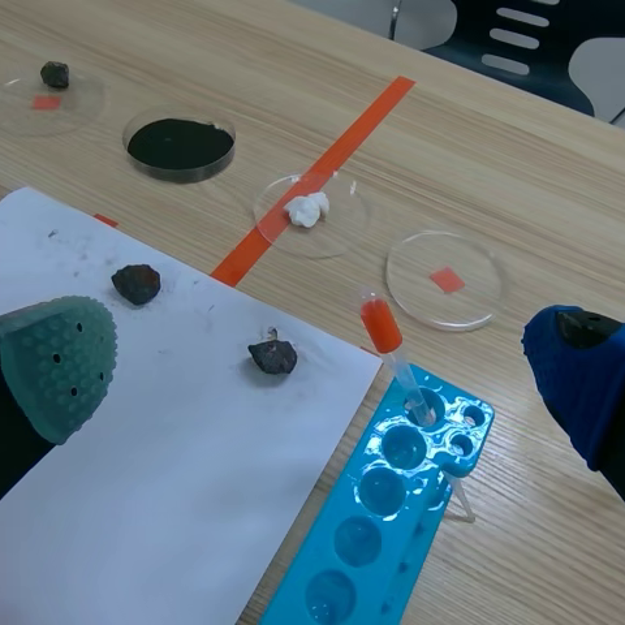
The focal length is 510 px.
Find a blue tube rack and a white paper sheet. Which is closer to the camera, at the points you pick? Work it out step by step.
Blue tube rack: at (353, 572), depth ≈ 20.2 cm
White paper sheet: at (150, 521), depth ≈ 25.8 cm
Depths: 20.2 < 25.8
Answer: blue tube rack
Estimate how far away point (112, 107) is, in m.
0.443
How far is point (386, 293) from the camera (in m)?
0.367
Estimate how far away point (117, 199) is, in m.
0.382
